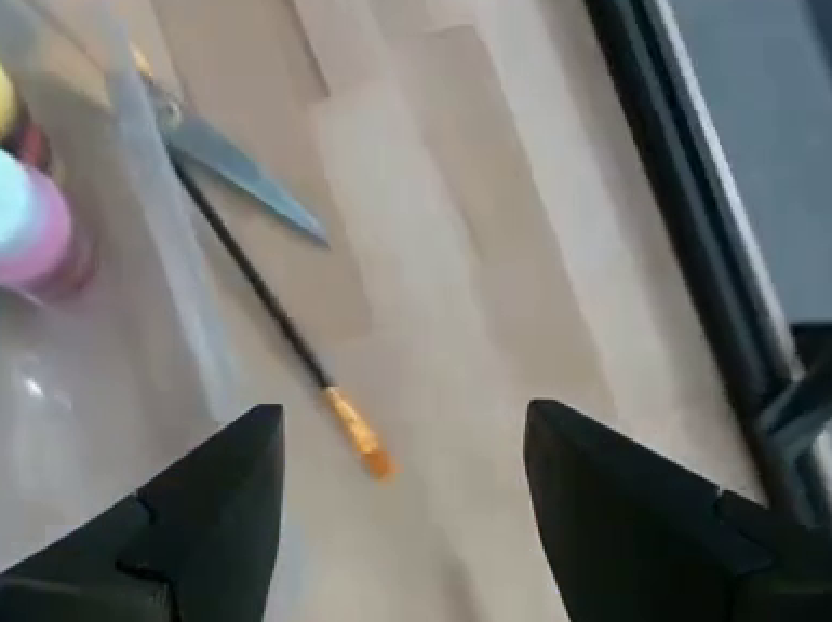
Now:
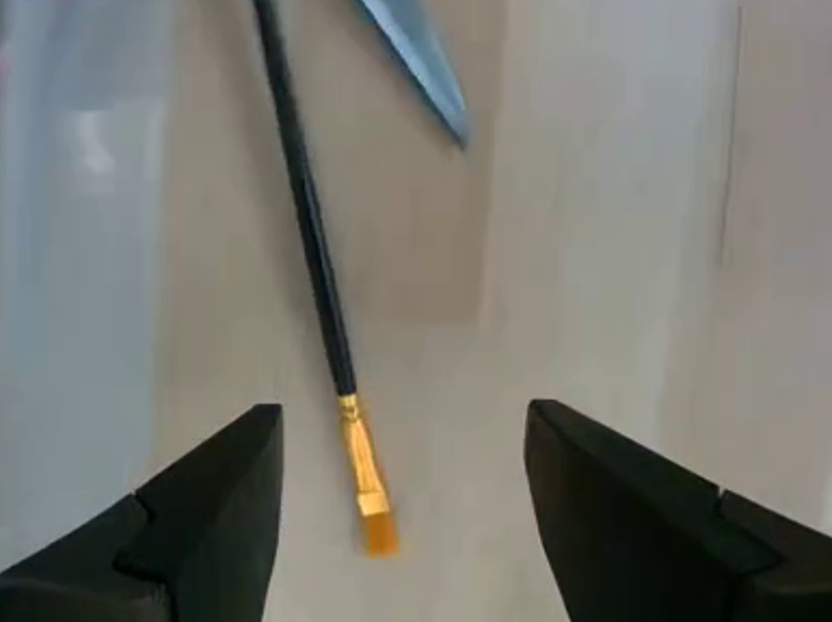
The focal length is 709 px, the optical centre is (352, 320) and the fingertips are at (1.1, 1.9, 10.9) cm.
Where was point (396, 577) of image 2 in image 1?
[399, 487]
